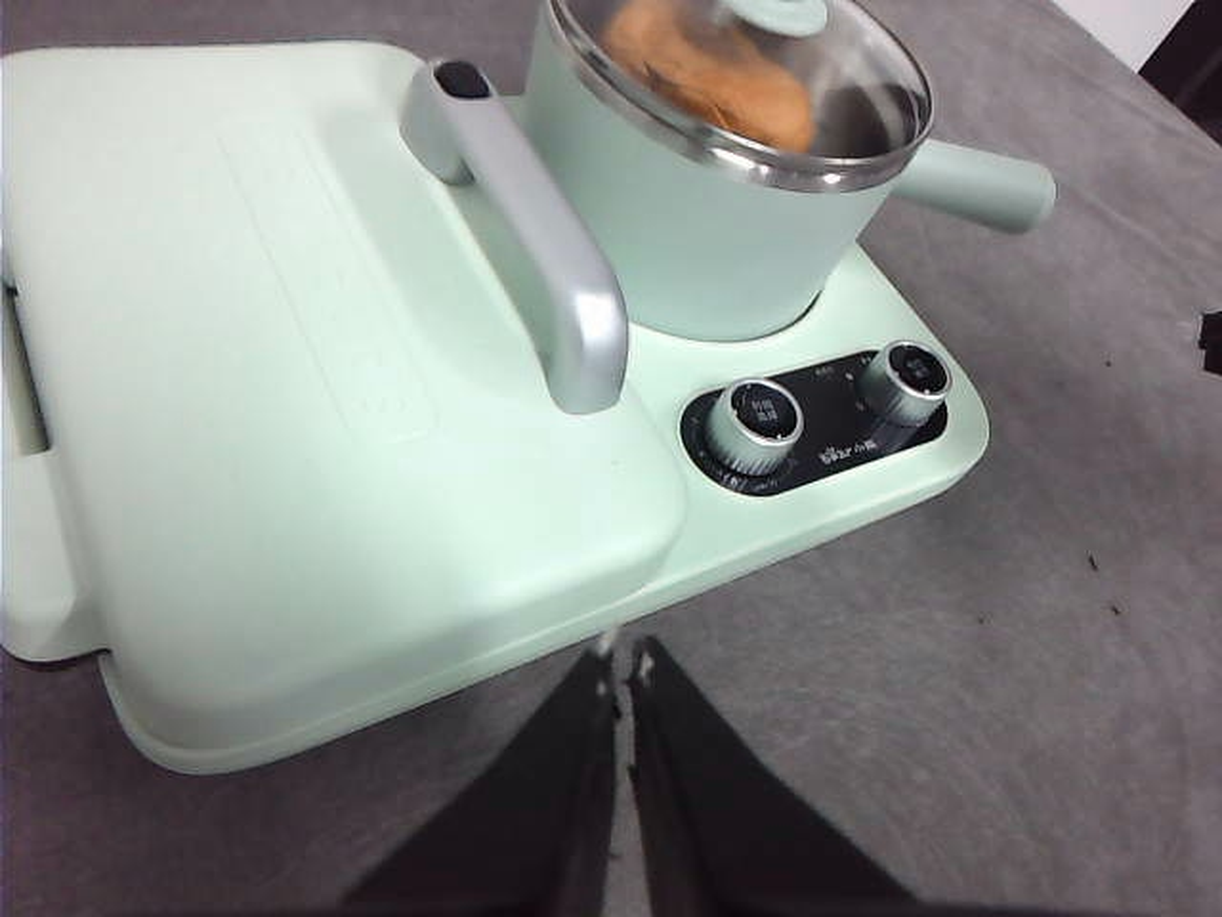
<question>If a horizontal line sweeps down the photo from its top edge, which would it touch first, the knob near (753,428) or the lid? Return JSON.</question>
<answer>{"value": "the lid"}</answer>
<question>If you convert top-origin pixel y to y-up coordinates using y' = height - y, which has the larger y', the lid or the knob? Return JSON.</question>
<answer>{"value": "the lid"}</answer>
